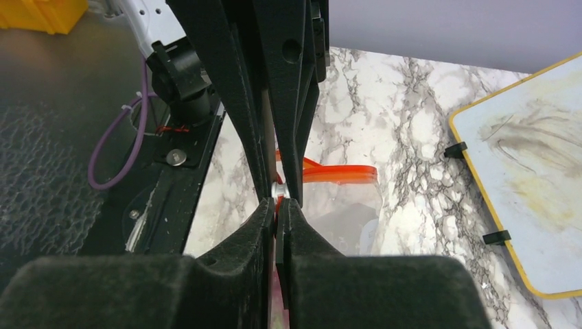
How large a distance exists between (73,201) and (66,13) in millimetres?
412

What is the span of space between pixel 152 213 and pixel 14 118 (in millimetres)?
296

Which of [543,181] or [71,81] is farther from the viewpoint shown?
[71,81]

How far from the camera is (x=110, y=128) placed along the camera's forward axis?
0.47m

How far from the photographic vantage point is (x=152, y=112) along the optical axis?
0.49 meters

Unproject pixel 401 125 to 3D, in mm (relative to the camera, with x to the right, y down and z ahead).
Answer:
(190, -72, 523)

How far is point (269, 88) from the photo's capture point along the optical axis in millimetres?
128

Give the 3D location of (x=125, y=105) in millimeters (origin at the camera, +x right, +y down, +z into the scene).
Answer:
(-281, -103, 497)

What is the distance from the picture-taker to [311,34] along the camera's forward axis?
14.3 centimetres

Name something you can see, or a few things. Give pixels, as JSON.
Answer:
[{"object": "zipper", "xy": [339, 173]}]

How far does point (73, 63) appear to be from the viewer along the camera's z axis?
54.3 centimetres

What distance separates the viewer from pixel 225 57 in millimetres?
121

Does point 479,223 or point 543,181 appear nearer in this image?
point 543,181

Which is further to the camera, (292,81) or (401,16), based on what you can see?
(401,16)

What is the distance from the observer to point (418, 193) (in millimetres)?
453

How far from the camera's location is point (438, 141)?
0.51 meters

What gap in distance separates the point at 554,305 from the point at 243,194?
17.05 inches

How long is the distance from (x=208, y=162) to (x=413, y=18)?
50.2cm
